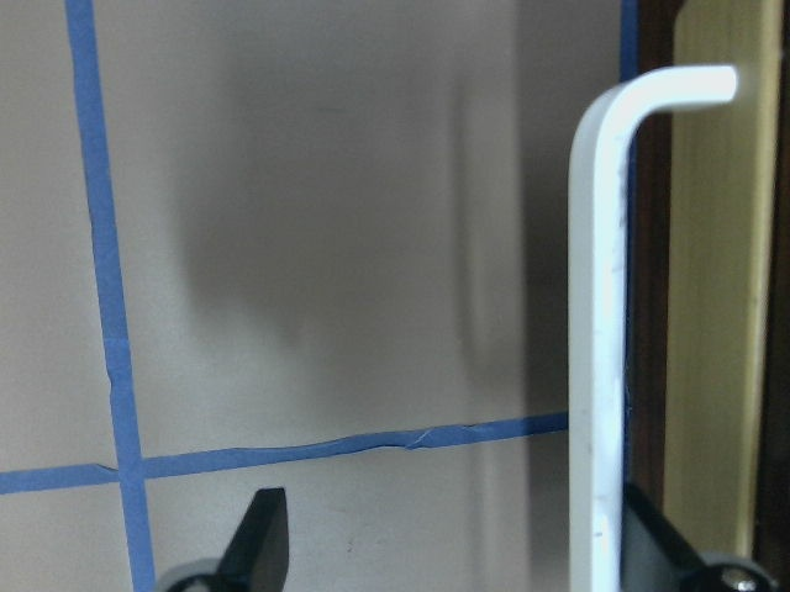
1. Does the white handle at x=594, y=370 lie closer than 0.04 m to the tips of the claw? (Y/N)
N
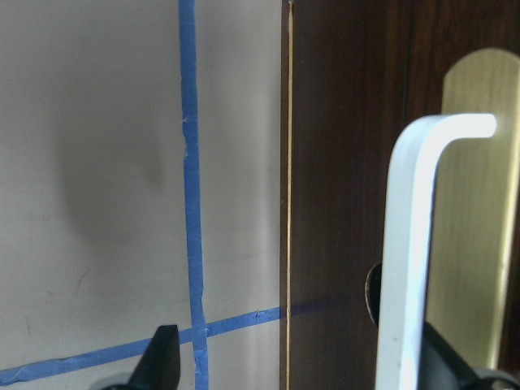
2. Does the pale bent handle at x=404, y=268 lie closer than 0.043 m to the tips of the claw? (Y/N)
N
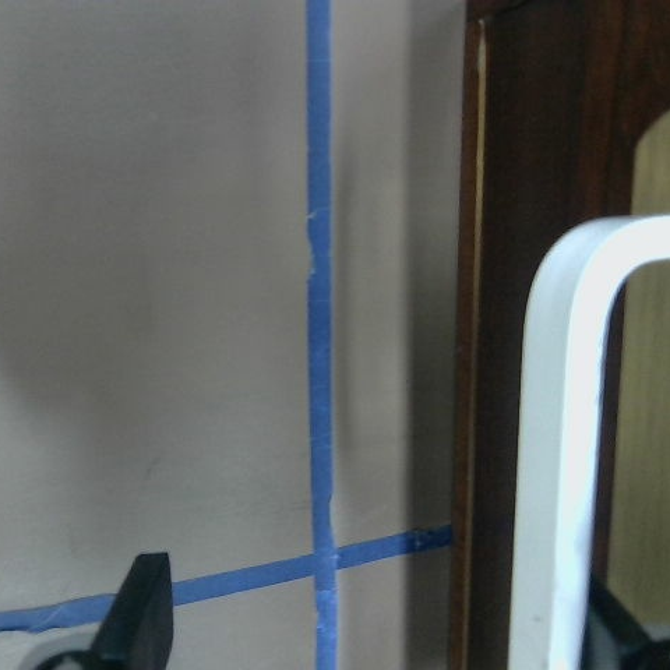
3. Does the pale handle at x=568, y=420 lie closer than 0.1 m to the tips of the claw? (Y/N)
Y
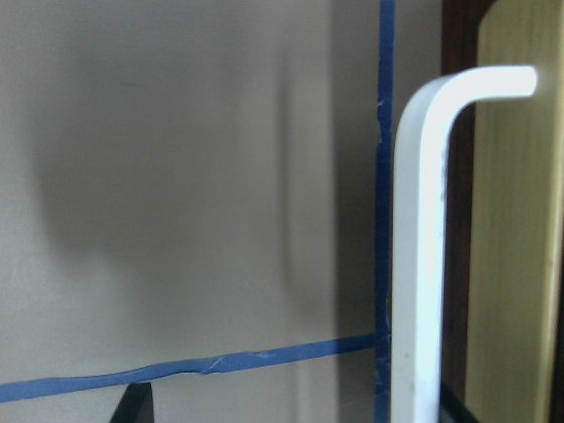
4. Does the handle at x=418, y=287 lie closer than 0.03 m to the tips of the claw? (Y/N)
N
